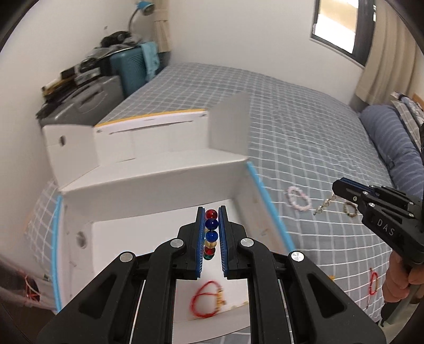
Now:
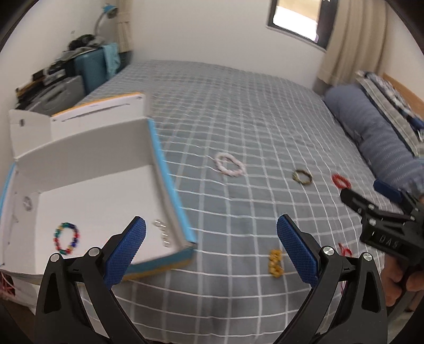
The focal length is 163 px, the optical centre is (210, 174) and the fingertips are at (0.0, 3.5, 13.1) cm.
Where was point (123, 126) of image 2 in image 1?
[218, 167]
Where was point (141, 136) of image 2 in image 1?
[234, 174]
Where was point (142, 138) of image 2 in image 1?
[234, 176]
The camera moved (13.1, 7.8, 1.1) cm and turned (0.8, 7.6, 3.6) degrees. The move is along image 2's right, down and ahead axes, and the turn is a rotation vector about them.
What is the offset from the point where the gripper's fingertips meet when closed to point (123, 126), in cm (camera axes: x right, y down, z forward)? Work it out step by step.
Same point in image 1: (218, 167)
Lens distortion: too large to triangulate
Depth by eye: about 24.8 cm
Right of the camera: about -15.4 cm
Down from the camera: about -8.4 cm
From the fingertips = (right, down, depth) - fingertips = (-15.4, -8.4, 24.8) - (0.0, 3.5, 13.1) = (-15.4, -11.9, 11.7) cm
Would the fingertips close on that exact spot? no
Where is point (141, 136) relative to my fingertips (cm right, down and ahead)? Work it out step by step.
Same point in image 1: (234, 174)
Lens distortion: too large to triangulate
Depth by eye: about 28.0 cm
Right of the camera: about -12.9 cm
Down from the camera: about -7.0 cm
From the fingertips = (right, down, depth) - fingertips = (-12.9, -7.0, 28.0) - (0.0, 3.5, 13.1) = (-12.9, -10.5, 14.9) cm
Would the fingertips close on that exact spot? no
